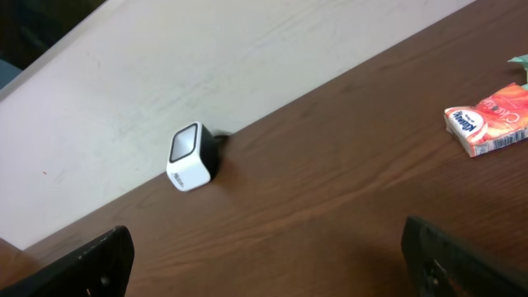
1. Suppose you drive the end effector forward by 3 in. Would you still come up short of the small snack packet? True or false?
true
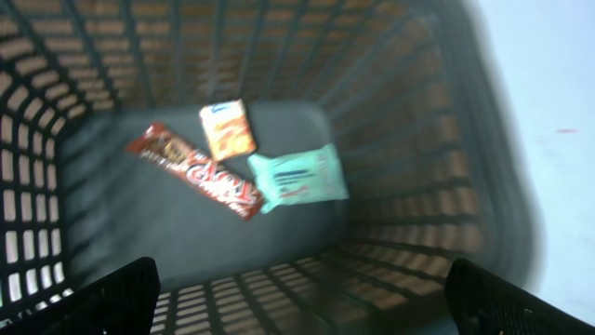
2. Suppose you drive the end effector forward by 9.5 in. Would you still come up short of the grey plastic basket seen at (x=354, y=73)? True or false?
true
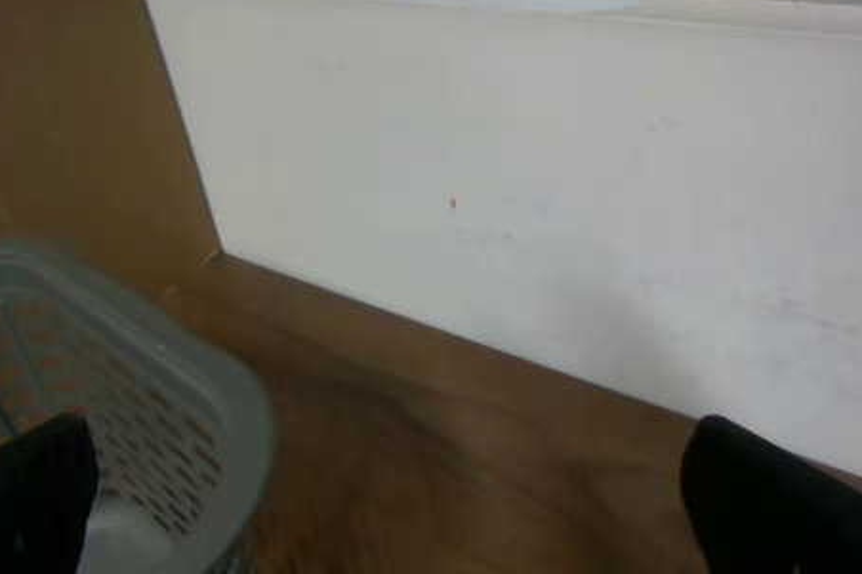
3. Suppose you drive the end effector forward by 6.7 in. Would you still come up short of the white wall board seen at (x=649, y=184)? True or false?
true
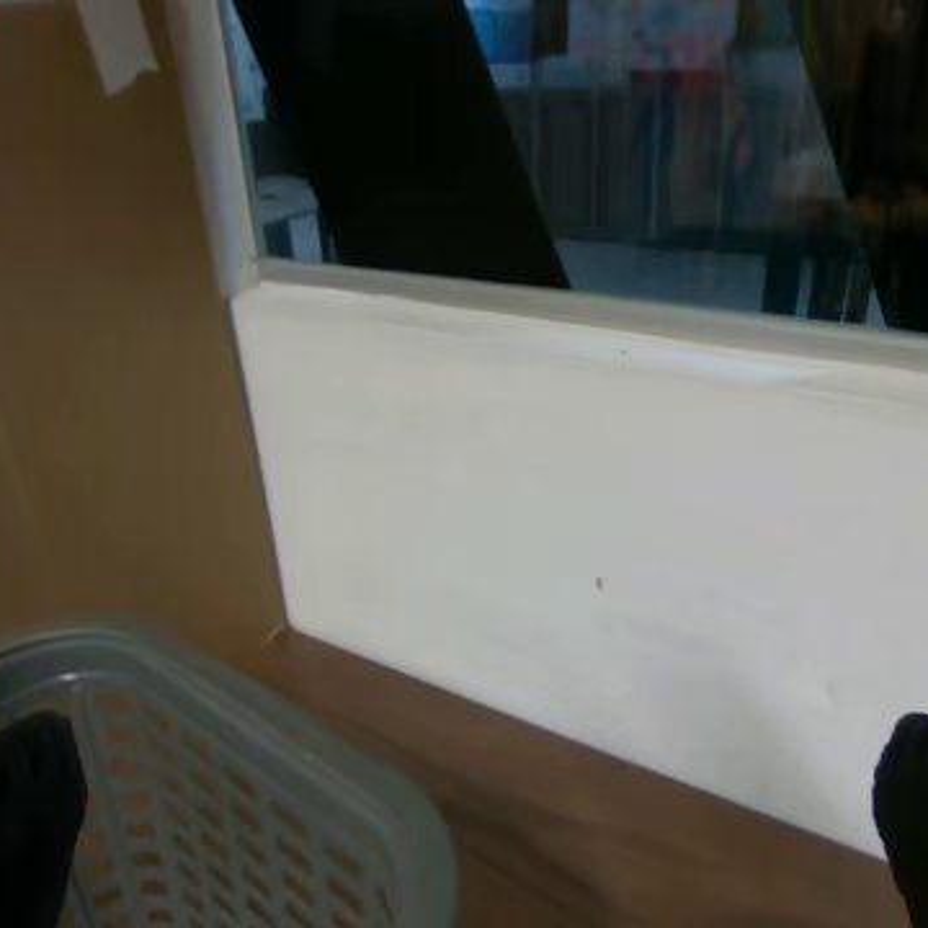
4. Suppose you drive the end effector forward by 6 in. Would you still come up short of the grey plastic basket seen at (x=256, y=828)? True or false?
true
